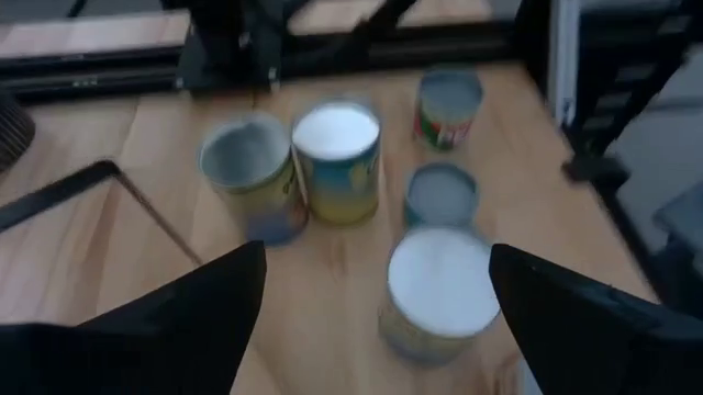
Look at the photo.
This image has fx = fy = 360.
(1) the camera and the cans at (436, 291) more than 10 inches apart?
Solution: No
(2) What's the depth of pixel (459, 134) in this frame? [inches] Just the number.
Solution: 14
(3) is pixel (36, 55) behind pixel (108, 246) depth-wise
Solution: Yes
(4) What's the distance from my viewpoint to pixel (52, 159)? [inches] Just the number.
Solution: 15
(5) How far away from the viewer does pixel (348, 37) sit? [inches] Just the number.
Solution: 17
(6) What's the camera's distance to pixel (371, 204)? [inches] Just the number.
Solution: 12
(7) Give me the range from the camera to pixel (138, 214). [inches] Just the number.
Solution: 13
